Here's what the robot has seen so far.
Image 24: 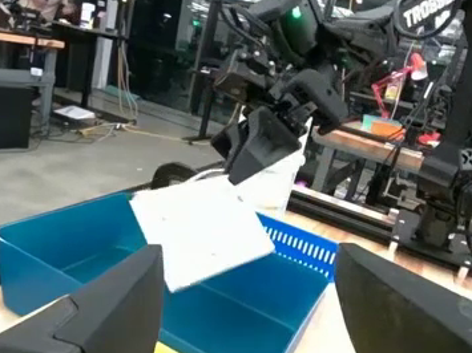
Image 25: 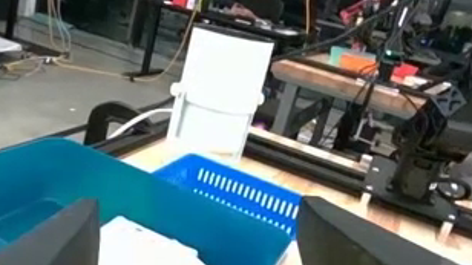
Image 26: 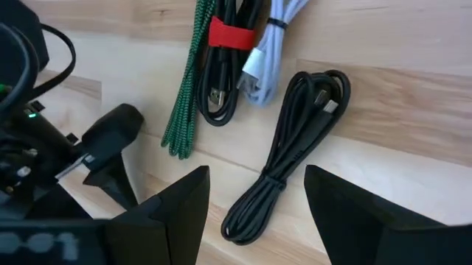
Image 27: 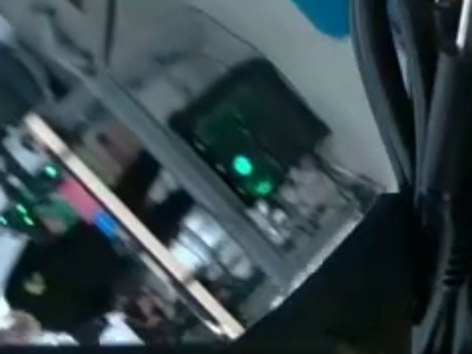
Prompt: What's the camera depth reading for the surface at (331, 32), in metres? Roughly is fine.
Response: About 0.3 m

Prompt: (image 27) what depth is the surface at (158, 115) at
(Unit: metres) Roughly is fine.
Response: About 3.0 m

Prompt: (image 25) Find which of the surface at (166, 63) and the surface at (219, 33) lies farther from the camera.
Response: The surface at (166, 63)

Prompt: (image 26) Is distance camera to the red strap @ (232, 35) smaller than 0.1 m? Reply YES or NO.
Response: NO

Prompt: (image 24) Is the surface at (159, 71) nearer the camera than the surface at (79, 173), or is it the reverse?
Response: The surface at (79, 173)

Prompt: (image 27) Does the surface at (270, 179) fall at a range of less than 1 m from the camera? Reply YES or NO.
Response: NO

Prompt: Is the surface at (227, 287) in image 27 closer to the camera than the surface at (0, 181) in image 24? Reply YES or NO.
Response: NO

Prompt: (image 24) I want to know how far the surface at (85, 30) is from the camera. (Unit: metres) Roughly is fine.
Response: About 3.5 m

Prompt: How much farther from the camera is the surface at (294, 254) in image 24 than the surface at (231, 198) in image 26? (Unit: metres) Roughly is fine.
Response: 0.4 m

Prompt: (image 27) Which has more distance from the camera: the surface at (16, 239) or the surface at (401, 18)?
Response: The surface at (16, 239)

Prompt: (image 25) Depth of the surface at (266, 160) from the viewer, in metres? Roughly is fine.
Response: About 0.8 m

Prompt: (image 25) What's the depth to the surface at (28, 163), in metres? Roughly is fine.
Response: About 0.4 m

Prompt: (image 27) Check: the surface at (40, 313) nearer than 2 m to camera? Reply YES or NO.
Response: NO

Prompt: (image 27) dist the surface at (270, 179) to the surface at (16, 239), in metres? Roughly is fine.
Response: About 1.3 m

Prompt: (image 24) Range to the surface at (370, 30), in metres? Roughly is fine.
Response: About 0.5 m

